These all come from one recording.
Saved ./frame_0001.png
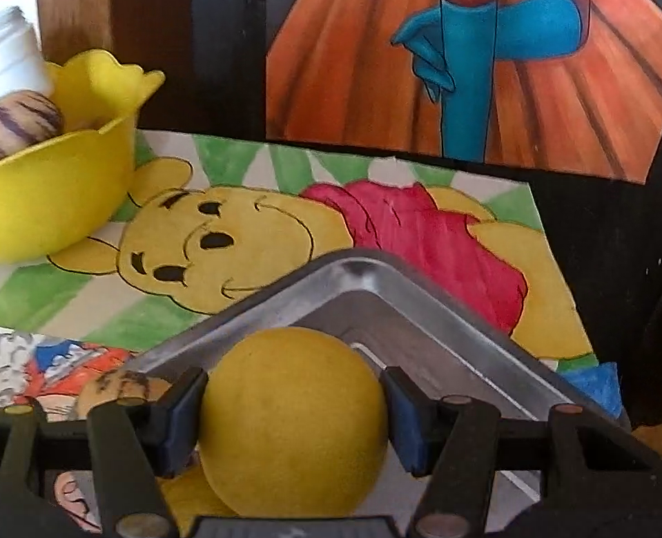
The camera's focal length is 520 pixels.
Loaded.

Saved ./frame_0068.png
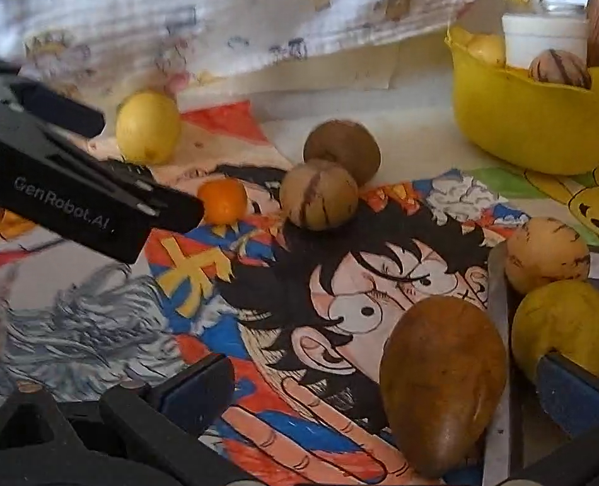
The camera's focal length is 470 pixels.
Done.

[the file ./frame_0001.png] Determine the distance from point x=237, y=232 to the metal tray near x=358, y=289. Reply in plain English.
11.6 cm
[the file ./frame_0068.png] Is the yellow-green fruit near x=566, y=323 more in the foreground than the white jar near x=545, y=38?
Yep
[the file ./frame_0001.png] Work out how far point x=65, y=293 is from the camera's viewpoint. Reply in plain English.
That's 29.4 cm.
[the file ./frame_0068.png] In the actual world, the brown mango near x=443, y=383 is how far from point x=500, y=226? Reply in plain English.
Around 19.6 cm, point to point.
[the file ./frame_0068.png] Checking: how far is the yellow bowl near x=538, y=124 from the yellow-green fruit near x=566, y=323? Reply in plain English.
approx 23.4 cm
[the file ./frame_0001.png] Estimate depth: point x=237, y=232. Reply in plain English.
36.4 cm, roughly.
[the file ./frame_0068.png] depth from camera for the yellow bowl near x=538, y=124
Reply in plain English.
Roughly 34.8 cm.
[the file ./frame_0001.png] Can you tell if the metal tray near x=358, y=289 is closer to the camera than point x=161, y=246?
Yep
